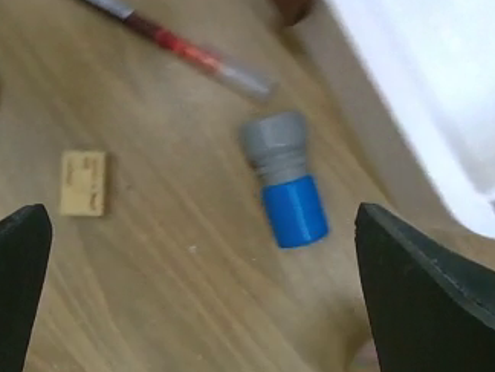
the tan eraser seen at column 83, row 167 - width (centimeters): 2.2
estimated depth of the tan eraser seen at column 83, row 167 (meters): 0.305
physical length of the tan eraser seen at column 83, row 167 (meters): 0.032
